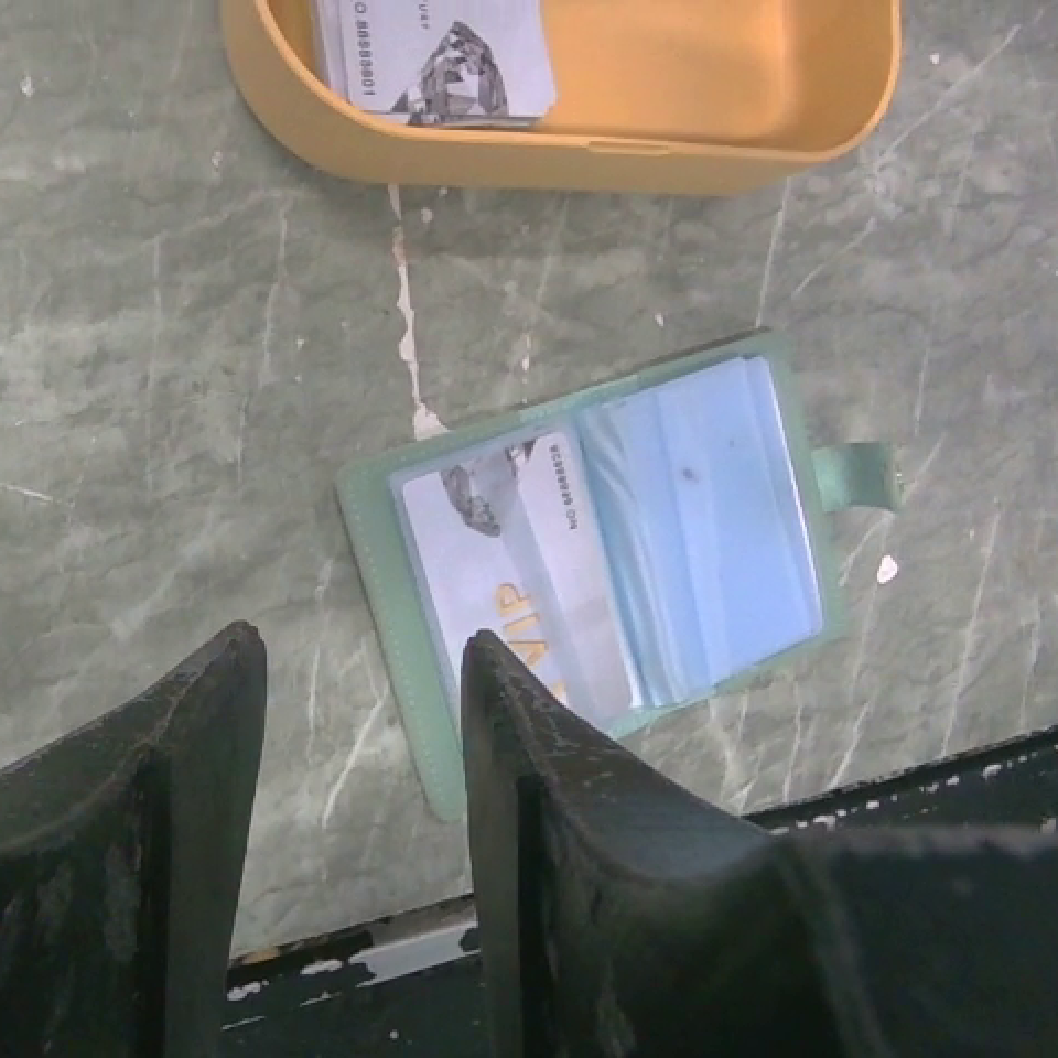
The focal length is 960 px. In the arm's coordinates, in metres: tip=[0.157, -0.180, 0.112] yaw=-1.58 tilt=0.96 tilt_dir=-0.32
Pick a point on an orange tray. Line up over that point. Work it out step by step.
Orange tray: at (724, 93)
Spot straight below the gripper: (216, 603)
Gap right in the picture ≈ 0.155 m
Gap up in the picture ≈ 0.156 m
Picture right, in the arm's axes = (cos(yaw), sin(yaw)) = (cos(-1.58), sin(-1.58)) = (-0.009, -1.000)
Picture up, in the arm's axes = (-sin(yaw), cos(yaw)) = (1.000, -0.009)
Move = gap right × picture right + gap up × picture up = 0.155 × (-0.009, -1.000) + 0.156 × (1.000, -0.009) = (0.155, -0.156) m
New position = tip + move = (0.157, -0.180) + (0.155, -0.156) = (0.312, -0.336) m
Distance to move = √(0.155² + (-0.156)²) = 0.220 m
Already lined up (within 0.02 m)? 0.220 ≥ 0.02, so no
